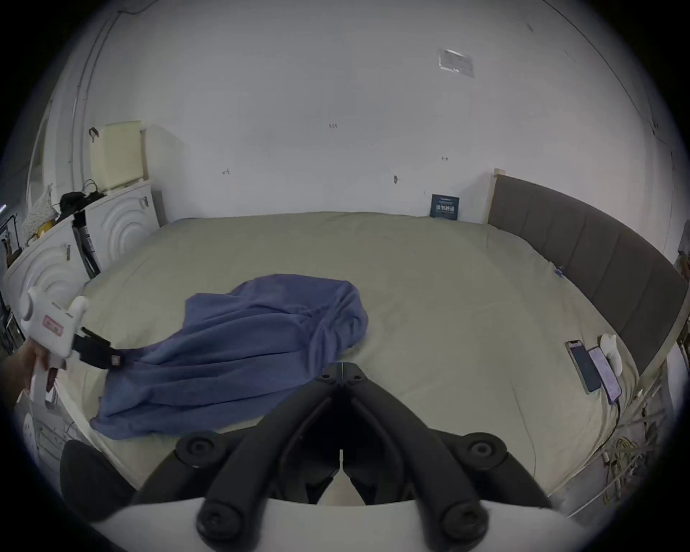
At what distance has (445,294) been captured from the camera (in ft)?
1.380

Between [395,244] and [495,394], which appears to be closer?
[495,394]

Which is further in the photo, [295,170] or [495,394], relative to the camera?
[295,170]

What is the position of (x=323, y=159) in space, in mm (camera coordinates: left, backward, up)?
(113, -944, 604)

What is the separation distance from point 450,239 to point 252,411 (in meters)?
0.784

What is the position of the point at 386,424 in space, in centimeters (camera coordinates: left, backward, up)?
(-1.4, -5.8, -5.1)

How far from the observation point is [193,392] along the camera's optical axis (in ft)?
0.669

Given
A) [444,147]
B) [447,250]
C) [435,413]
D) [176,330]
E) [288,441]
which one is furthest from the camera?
[444,147]

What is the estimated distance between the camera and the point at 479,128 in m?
0.775

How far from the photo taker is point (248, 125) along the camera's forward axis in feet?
2.733

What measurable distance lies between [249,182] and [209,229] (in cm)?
37.3

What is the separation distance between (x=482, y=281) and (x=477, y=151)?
902 mm

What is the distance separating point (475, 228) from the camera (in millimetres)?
841

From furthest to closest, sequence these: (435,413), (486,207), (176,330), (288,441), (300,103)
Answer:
1. (486,207)
2. (300,103)
3. (176,330)
4. (435,413)
5. (288,441)

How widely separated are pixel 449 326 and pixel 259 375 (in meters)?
0.330

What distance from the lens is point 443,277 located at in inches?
18.80

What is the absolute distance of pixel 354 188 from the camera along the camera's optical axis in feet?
3.348

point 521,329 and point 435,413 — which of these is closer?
point 435,413

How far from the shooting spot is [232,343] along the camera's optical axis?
11.11 inches

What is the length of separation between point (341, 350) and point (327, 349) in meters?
0.020

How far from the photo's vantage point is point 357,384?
0.085 metres

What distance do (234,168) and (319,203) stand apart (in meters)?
0.555

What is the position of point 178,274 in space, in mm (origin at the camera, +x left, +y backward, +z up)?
(495, -476, 6)
